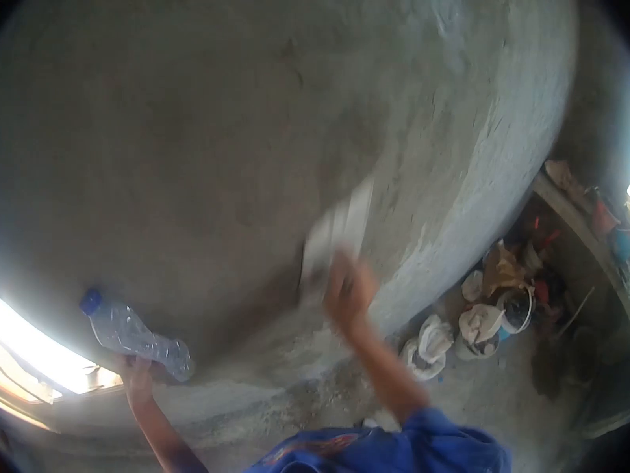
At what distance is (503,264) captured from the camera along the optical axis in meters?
1.306

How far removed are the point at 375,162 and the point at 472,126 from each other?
9.18 inches

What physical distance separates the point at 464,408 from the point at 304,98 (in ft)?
5.682

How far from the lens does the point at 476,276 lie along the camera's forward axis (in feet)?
4.955

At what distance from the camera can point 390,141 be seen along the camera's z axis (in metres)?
0.267

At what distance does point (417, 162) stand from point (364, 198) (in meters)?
0.105

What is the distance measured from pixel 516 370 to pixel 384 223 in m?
1.813

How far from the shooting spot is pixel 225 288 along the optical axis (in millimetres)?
291

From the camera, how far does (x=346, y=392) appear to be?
1190 mm

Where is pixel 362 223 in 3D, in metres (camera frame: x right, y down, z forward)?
(0.067, -0.018, 0.341)

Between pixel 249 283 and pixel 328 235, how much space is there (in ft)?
0.401

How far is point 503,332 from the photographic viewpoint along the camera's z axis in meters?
1.094

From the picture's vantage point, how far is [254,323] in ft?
1.247

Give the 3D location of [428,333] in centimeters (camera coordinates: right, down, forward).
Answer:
(69.5, 59.2, 128.5)

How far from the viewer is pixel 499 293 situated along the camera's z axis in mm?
1262

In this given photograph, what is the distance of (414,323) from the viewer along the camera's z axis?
1.376m

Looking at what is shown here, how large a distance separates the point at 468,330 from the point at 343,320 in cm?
128.0

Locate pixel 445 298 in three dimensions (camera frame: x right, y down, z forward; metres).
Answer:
(0.966, 0.456, 1.570)

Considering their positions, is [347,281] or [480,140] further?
[480,140]
